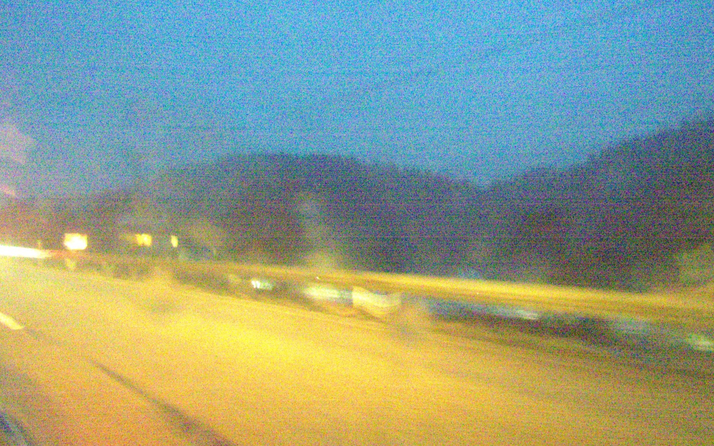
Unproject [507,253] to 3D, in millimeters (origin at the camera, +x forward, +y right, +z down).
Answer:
(20683, 7425, 1478)

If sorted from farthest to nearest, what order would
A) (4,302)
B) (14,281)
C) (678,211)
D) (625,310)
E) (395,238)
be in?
(395,238) → (678,211) → (14,281) → (4,302) → (625,310)

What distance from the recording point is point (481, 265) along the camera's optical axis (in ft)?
20.7

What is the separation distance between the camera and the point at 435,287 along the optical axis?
6680mm

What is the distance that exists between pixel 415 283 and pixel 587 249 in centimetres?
1698

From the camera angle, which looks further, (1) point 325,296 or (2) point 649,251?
(1) point 325,296

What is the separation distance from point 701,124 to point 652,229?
5128 millimetres

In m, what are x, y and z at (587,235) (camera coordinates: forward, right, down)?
(20.64, 11.27, 0.60)

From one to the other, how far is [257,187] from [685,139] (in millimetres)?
28166

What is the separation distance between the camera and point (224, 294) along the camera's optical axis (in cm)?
3059

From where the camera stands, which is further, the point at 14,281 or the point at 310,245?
the point at 310,245

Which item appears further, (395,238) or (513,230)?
(395,238)

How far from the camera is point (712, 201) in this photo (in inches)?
713

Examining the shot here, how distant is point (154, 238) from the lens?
7029 centimetres

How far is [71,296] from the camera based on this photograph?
31.2ft

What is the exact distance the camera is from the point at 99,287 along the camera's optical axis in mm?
11366

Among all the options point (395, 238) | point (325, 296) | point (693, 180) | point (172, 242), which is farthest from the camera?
point (172, 242)

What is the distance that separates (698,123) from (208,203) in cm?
2361

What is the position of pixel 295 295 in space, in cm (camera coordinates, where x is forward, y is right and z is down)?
(3042, -461, 526)

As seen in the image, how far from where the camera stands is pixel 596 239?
21441 mm

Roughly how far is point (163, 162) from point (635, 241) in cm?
2381

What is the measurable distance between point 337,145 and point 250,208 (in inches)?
1396

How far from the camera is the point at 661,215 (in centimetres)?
1988
